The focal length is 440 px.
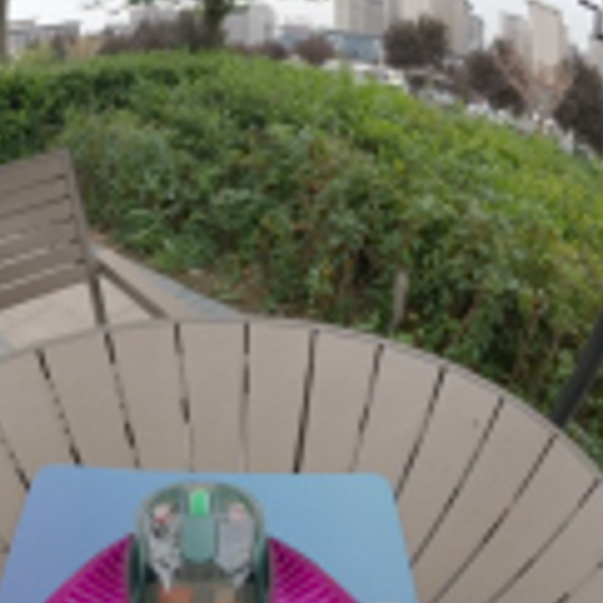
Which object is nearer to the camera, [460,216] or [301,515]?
[301,515]

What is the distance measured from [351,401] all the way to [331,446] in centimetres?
5.8

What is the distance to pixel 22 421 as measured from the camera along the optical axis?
0.293 meters

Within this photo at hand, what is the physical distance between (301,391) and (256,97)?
2517 millimetres

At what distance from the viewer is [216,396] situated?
355 millimetres

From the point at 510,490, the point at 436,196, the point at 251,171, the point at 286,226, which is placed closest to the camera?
the point at 510,490

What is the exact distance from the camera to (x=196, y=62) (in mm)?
3078

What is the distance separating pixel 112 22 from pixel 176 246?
11.935 ft

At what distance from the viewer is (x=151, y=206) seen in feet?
7.041

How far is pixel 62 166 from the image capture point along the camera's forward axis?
75.9 cm

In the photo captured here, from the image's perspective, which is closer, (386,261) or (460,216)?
(460,216)

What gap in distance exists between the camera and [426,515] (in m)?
0.281

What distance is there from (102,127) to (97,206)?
48.7 cm

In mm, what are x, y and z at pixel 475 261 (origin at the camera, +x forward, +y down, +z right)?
(1393, -153, 596)

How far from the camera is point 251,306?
1939 mm

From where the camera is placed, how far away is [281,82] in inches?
109.38

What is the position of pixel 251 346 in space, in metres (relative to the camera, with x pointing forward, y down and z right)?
(0.422, 0.043, -0.048)

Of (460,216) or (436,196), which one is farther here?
(436,196)

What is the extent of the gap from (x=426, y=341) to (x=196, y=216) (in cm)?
126.8

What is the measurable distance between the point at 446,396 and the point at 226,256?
1.826 m

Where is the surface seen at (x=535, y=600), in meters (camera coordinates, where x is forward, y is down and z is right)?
(0.222, 0.196, 0.187)

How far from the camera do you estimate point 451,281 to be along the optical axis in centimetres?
146.3

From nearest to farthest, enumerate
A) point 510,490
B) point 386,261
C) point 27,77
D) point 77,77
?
point 510,490, point 386,261, point 27,77, point 77,77
